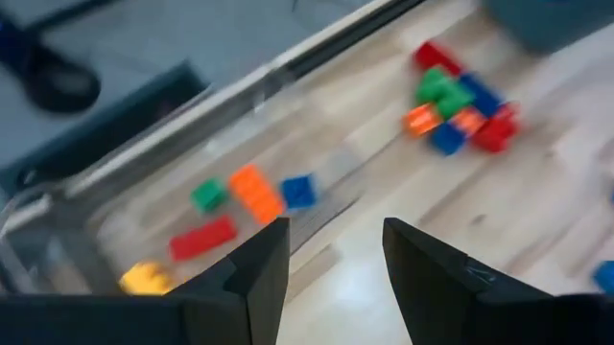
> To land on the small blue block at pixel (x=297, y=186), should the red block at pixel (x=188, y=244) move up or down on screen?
Up
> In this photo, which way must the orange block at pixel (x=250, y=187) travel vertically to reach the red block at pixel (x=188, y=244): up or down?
Down
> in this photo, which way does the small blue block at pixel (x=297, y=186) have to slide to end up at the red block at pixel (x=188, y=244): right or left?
Left
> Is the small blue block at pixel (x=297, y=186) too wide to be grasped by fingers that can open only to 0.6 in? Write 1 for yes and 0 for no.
1
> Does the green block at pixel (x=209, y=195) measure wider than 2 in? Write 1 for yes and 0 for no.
0
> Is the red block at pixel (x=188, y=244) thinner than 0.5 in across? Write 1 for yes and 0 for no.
0
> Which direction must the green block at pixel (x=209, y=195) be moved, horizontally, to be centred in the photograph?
Right
